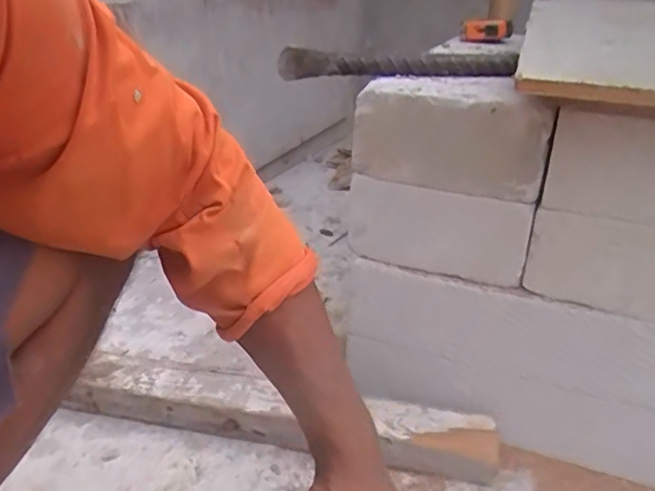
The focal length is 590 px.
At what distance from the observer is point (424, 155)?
1.990ft

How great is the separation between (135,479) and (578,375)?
490 millimetres

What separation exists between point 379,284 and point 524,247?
166 millimetres

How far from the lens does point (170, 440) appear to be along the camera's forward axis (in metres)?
0.688

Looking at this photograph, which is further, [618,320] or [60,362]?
[618,320]

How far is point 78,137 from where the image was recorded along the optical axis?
0.905 feet

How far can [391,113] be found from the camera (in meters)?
0.606

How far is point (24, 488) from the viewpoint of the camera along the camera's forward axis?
24.57 inches

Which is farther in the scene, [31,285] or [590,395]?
[590,395]

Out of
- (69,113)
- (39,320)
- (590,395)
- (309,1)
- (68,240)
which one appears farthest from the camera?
(309,1)

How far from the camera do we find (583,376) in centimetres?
63.0

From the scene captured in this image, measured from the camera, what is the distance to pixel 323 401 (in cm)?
37.7

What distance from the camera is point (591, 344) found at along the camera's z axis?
61.3 centimetres

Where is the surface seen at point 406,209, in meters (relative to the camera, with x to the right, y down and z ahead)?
(0.085, -0.038, 0.634)

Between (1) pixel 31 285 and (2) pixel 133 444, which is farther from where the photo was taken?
(2) pixel 133 444

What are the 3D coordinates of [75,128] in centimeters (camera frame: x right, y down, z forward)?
(-11.7, -5.5, 27.4)

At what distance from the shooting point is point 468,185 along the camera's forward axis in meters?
0.598

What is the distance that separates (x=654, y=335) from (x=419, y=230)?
0.254 m

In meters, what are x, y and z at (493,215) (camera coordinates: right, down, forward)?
(0.171, -0.031, 0.604)

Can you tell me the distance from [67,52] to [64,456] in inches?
21.65

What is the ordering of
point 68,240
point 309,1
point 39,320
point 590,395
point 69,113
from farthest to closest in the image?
1. point 309,1
2. point 590,395
3. point 39,320
4. point 68,240
5. point 69,113

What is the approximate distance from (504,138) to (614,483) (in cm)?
40.3

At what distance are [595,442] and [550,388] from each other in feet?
0.256
